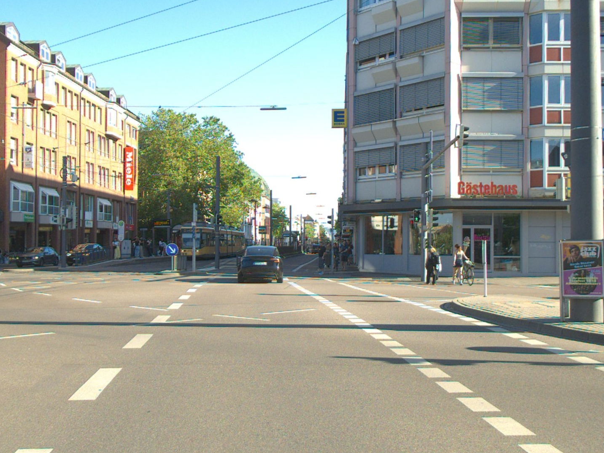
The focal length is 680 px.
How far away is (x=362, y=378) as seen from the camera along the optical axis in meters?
7.42

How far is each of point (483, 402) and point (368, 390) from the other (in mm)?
1108

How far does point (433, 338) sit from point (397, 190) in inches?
1057

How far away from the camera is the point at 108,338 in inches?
416

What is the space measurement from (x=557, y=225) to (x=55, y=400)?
106ft

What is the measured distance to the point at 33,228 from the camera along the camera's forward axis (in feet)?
191

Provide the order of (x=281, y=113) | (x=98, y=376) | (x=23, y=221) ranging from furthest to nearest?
(x=23, y=221), (x=281, y=113), (x=98, y=376)

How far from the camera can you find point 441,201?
3409cm

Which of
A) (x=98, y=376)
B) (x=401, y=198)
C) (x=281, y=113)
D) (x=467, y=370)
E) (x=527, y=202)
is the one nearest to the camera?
(x=98, y=376)

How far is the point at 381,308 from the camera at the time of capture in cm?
1575

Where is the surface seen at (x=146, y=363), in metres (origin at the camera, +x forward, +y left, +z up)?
(8.19, 1.88, -1.59)

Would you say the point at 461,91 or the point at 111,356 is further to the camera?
the point at 461,91

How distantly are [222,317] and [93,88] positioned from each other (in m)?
67.4

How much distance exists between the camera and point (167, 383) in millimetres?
7069

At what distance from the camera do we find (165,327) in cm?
1192

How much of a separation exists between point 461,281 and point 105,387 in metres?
24.6

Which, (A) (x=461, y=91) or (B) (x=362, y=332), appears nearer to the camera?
(B) (x=362, y=332)

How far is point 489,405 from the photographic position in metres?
6.24

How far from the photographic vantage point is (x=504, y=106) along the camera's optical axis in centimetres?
3485

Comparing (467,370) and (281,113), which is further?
(281,113)

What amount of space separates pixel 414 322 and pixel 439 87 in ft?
80.5

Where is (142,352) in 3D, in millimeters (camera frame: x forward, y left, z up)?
(9136, 2155, -1623)

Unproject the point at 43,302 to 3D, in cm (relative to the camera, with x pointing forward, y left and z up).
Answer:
(1800, 692, -194)
